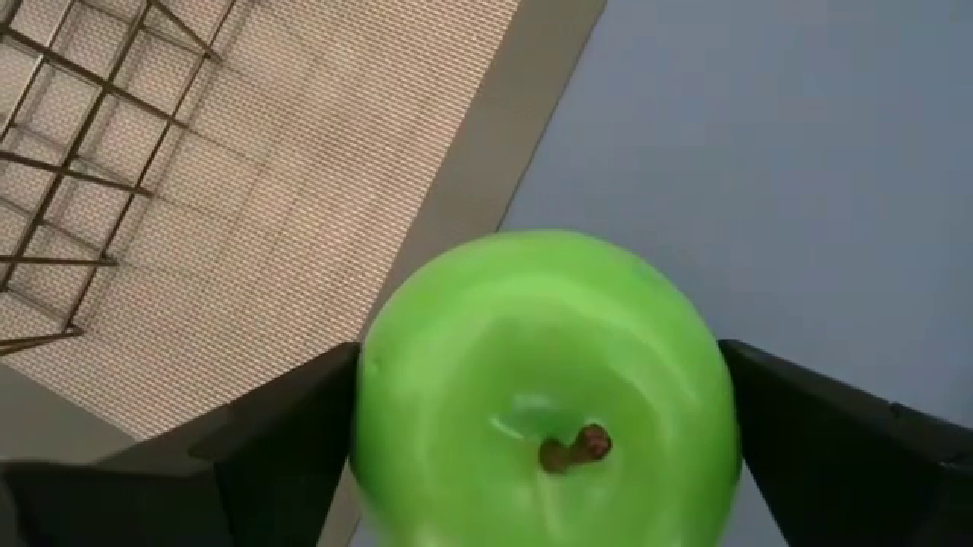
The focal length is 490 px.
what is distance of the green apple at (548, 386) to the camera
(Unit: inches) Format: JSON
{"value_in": 3}
